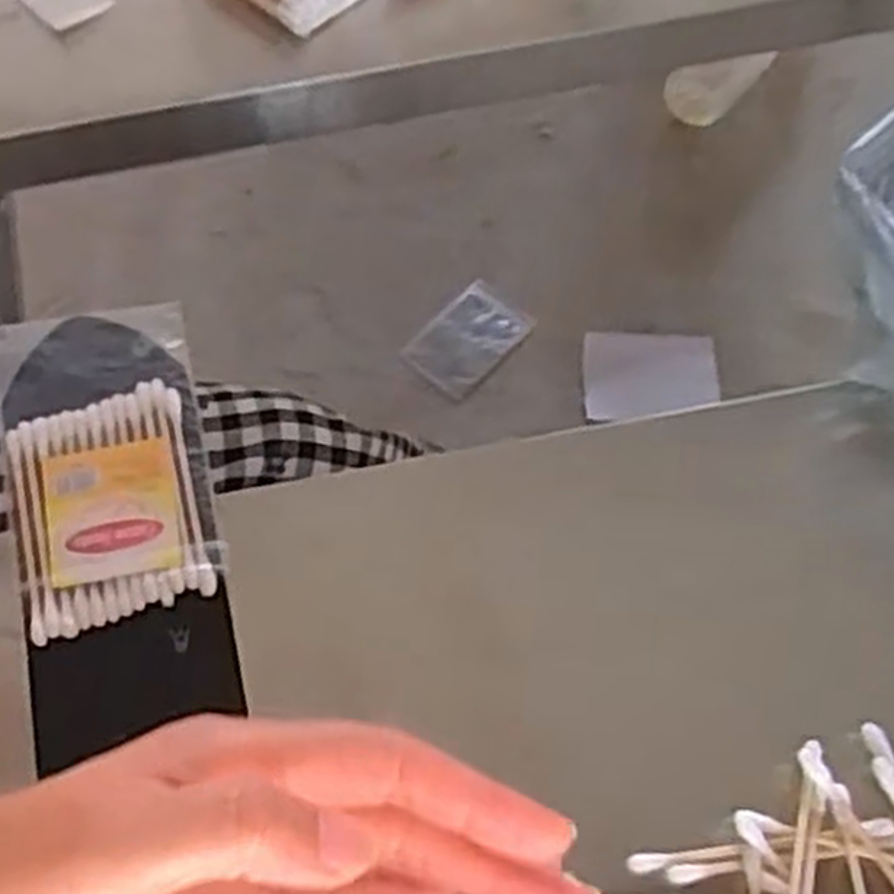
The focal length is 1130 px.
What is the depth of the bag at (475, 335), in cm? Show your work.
Endpoints: (506, 302), (425, 383)
Physical size ≈ 9.5 cm
Apparent size = sqrt((506 - 425)^2 + (383 - 302)^2) = 115 px
Depth = focal length * physical size / apparent size = 1130 * 9.5 / 115 = 93.3 cm
